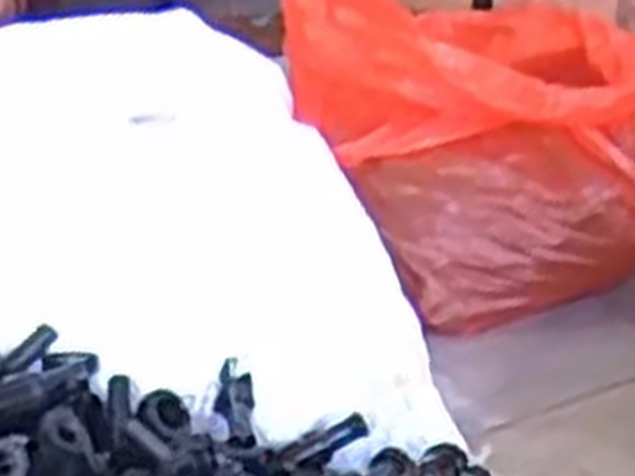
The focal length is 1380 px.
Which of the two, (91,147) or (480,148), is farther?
(480,148)

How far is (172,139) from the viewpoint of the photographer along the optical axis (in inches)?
30.84

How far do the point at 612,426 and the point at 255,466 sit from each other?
24.1 cm

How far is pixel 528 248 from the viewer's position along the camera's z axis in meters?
0.86

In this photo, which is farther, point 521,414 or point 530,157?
point 530,157

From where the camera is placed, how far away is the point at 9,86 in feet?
2.60

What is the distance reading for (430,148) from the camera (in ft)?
2.87

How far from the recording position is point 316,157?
0.81m

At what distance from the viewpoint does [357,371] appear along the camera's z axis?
71.8 centimetres

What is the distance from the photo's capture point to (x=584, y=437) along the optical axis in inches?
29.73

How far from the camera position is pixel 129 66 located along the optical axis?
2.631ft

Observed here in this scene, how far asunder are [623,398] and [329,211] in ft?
0.67

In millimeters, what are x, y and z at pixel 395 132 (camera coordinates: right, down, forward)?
(50, -68, 890)

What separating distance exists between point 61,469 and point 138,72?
1.023 ft

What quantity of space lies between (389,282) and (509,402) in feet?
0.40

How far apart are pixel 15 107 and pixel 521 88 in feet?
1.00

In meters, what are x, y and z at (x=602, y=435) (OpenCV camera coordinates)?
(0.158, 0.110, 0.755)

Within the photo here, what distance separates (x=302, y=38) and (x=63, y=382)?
39.8 cm

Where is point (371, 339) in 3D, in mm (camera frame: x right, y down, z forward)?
(29, 53, 723)

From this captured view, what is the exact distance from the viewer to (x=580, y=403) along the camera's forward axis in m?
0.79

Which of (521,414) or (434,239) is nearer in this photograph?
(521,414)
